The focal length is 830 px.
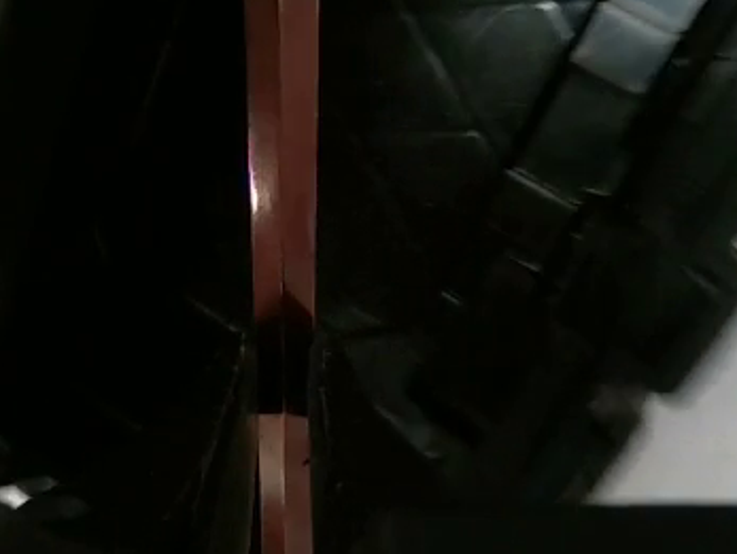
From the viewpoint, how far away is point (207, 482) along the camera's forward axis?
83 mm

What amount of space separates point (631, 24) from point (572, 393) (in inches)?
4.83

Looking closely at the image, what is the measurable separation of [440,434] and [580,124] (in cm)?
11.1

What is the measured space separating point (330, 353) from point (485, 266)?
0.16 m

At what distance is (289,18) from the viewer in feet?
0.37

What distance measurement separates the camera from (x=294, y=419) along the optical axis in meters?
0.14

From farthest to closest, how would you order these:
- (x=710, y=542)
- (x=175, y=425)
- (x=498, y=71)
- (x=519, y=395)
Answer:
(x=498, y=71)
(x=519, y=395)
(x=175, y=425)
(x=710, y=542)

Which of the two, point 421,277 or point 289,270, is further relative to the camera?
point 421,277

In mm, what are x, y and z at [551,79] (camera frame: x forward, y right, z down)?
(257, 56, -61)

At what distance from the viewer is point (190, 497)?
0.255 ft

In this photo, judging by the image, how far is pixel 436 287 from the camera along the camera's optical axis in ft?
0.95

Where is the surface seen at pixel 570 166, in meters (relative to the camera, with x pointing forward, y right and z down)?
(0.263, 0.063, -0.035)

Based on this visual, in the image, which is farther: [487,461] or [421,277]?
[421,277]

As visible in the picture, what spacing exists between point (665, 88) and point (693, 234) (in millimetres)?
99

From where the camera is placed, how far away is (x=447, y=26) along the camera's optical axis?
26.3 centimetres

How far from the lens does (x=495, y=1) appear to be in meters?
0.26

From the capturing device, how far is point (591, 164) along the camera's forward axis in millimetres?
260

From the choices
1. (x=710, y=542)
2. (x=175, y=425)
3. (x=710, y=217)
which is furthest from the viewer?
(x=710, y=217)

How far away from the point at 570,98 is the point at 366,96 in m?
0.07

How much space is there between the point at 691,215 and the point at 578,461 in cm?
5.8

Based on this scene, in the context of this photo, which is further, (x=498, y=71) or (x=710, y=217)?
(x=498, y=71)

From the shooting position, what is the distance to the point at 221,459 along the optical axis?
0.302ft

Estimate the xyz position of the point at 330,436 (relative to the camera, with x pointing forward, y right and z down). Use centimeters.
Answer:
(9.7, -0.5, 1.8)
